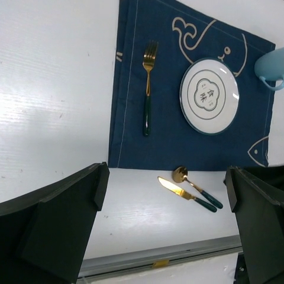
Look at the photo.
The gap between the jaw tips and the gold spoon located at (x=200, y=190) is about 44.0 centimetres.
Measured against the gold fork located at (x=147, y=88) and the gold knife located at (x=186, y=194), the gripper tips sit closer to the gold fork.
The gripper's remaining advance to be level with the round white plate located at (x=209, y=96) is 36.4 centimetres.
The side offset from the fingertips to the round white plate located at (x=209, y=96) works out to 8.6 centimetres right.
